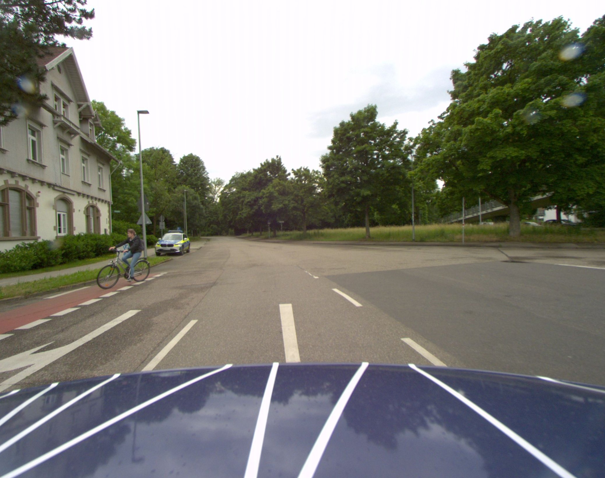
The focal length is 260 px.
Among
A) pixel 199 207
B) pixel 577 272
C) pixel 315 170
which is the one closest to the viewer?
pixel 577 272

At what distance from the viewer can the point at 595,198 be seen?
1651 centimetres

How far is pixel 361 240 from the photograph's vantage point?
1049 inches

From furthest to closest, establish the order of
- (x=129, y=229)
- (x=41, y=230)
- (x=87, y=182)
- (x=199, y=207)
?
(x=199, y=207) > (x=129, y=229) > (x=87, y=182) > (x=41, y=230)

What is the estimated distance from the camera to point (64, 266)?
40.9ft

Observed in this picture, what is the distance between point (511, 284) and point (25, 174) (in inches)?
824

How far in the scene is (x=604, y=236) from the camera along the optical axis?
18862 millimetres

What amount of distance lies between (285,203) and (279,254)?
50.4 ft

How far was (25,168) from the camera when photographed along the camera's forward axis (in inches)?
488

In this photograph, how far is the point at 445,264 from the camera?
10568 millimetres

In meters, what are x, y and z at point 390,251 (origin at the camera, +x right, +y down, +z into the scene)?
(5.23, 0.72, 16.80)

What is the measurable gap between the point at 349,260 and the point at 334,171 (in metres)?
13.2

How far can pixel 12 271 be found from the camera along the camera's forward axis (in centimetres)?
956

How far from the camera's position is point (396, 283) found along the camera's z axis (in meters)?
7.51

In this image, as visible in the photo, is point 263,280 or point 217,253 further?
point 217,253

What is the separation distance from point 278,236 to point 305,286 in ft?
127

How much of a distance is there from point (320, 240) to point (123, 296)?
2516 cm

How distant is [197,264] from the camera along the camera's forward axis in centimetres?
1335

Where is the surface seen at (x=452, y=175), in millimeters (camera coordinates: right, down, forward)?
(9822, -4272, 18676)

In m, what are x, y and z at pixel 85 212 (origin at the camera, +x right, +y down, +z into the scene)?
(-17.04, -2.06, 18.98)

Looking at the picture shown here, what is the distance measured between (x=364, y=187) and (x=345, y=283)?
17.1 metres

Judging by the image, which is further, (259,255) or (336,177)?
(336,177)

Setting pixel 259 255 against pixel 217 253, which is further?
pixel 217 253
